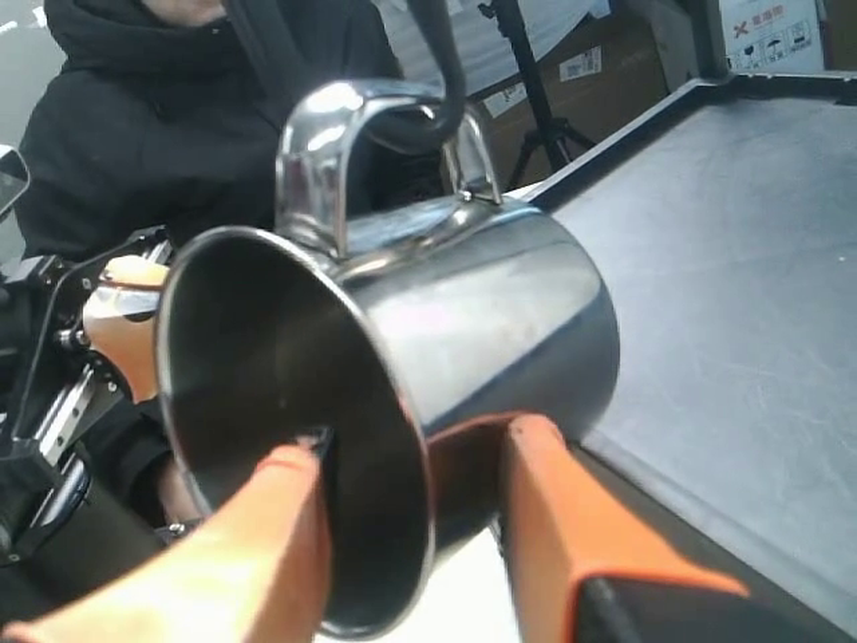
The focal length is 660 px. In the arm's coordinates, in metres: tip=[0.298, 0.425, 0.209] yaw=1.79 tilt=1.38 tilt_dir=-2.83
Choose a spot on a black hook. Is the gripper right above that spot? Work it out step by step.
Black hook: pixel (449, 67)
Going straight down, the gripper lands at: (424, 468)
Gap right in the picture ≈ 0.029 m
Gap up in the picture ≈ 0.041 m
Picture right, in the arm's axes = (cos(yaw), sin(yaw)) = (cos(1.79), sin(1.79)) = (-0.217, 0.976)
Picture up, in the arm's axes = (-sin(yaw), cos(yaw)) = (-0.976, -0.217)
Move = gap right · picture right + gap up · picture up = 0.029 · (-0.217, 0.976) + 0.041 · (-0.976, -0.217) = (-0.046, 0.019) m
Target = tip + move = (0.298, 0.425) + (-0.046, 0.019) = (0.252, 0.444) m
Distance to move = √((-0.046)² + 0.019²) = 0.050 m
Lined up (within 0.02 m)? 0.050 ≥ 0.02, so no
